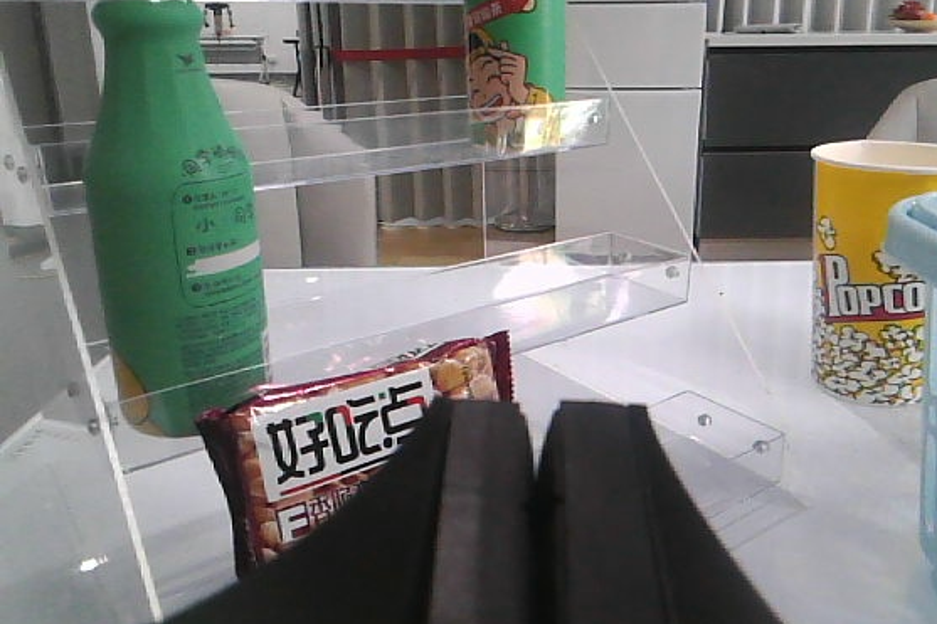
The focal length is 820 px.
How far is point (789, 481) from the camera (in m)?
0.501
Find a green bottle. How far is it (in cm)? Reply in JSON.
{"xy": [170, 187], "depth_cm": 32.3}
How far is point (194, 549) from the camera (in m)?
0.440
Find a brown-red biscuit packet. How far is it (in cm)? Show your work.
Location: (296, 448)
Edges: (225, 492), (510, 359)
Size in pixels = √((510 − 225)² + (492 − 359)²) = 315 px
True size ≈ 13.6 cm
Distance = focal length × true size / size in pixels = 820 × 13.6 / 315 = 35.4 cm
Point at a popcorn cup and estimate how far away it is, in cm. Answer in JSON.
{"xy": [868, 300], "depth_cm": 57.2}
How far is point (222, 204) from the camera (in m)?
0.336
